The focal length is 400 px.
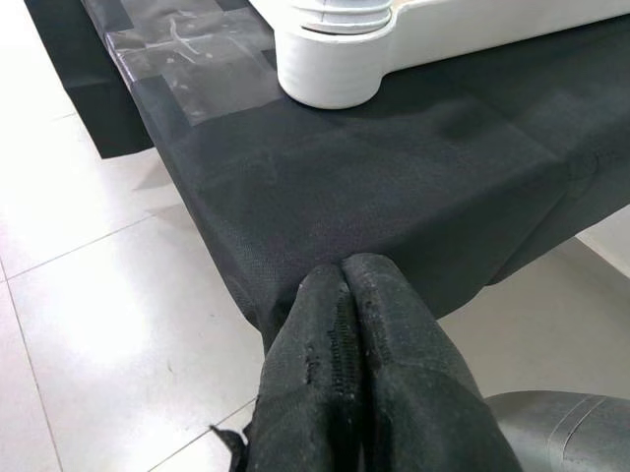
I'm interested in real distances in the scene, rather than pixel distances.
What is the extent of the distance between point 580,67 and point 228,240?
0.242m

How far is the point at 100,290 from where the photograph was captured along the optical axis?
32.99 inches

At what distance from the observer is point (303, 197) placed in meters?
0.159

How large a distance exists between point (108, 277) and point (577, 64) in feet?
2.931

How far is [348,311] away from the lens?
0.238 ft

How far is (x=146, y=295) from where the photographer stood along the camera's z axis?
0.838m

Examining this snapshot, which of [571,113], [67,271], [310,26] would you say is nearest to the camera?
[310,26]

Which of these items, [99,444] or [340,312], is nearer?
[340,312]

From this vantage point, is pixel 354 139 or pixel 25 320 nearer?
pixel 354 139

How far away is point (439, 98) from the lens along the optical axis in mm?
212

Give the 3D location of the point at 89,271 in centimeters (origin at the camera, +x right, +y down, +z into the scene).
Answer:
(-50.9, 7.4, 85.9)

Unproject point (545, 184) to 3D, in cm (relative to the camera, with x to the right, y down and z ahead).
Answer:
(10.8, -2.6, 18.8)

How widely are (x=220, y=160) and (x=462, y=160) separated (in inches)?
4.37

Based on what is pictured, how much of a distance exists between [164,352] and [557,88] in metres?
0.775

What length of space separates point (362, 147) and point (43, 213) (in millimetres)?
996

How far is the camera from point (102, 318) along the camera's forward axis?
0.808 m

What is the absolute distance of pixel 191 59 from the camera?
0.222 m

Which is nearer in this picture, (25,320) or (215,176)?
(215,176)

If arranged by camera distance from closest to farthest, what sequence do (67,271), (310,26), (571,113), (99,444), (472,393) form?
(472,393)
(310,26)
(571,113)
(99,444)
(67,271)

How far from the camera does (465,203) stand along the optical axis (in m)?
0.172

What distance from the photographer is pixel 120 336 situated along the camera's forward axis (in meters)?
0.789

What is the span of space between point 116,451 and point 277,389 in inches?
31.39

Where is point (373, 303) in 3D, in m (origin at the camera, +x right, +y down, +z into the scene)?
(0.010, 0.012, 0.072)
